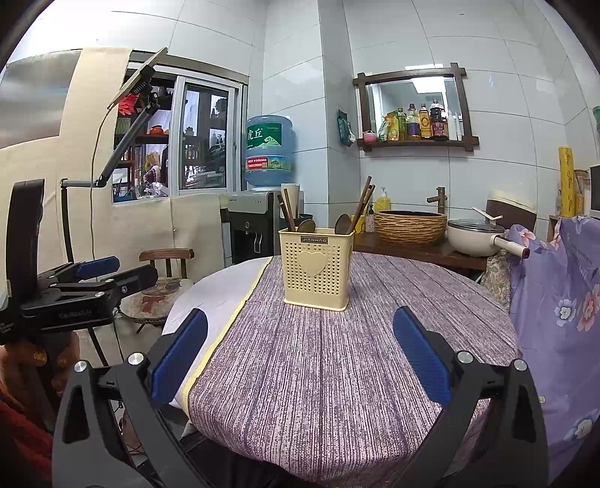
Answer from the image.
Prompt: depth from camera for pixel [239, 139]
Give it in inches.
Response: Maybe 50.4 inches.

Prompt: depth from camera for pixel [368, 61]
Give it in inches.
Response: Maybe 47.0 inches.

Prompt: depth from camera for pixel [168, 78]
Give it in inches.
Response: Maybe 34.0 inches.

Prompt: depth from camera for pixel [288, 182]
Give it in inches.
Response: Maybe 48.5 inches.

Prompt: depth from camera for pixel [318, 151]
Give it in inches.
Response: Maybe 45.3 inches.

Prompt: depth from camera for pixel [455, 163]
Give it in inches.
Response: Maybe 40.9 inches.

